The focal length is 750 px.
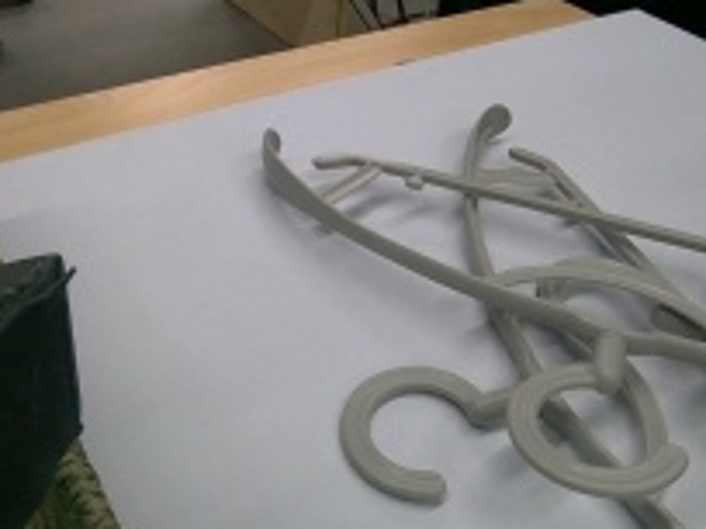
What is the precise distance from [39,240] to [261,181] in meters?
0.13

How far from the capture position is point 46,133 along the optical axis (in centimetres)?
47.9

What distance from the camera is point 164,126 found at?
0.48 m

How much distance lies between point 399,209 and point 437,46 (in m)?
0.27

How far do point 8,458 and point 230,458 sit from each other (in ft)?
0.73

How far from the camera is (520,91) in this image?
0.56 meters

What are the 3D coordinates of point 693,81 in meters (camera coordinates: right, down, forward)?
(0.270, -0.146, 0.594)

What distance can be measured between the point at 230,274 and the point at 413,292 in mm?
91

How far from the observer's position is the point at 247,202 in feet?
1.38

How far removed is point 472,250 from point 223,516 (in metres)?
0.19

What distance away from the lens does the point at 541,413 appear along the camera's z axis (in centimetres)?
31.9

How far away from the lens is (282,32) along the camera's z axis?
2.02 metres

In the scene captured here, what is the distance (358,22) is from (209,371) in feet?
5.63

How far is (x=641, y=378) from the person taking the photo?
0.34 m

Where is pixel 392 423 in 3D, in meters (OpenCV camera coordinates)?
(0.016, 0.065, 0.312)

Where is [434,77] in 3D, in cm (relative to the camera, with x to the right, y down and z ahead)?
(6.1, -14.0, 56.1)

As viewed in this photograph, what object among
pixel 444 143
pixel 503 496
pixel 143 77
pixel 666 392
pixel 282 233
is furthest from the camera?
pixel 143 77

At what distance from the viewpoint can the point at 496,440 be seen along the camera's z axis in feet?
1.02

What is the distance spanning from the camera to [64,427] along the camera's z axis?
0.09 m

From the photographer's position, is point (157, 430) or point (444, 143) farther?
point (444, 143)

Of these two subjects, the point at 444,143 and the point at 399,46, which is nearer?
the point at 444,143

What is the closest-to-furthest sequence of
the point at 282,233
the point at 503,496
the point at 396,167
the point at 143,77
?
the point at 503,496, the point at 282,233, the point at 396,167, the point at 143,77

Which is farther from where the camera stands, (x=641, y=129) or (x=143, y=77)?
(x=143, y=77)
